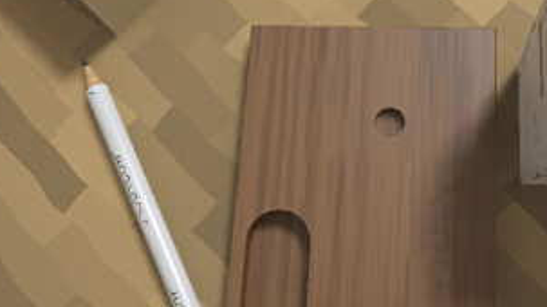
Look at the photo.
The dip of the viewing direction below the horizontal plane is 73°.
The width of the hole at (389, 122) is 11 mm.
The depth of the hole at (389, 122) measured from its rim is 4 mm.
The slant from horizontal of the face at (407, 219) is 0°.
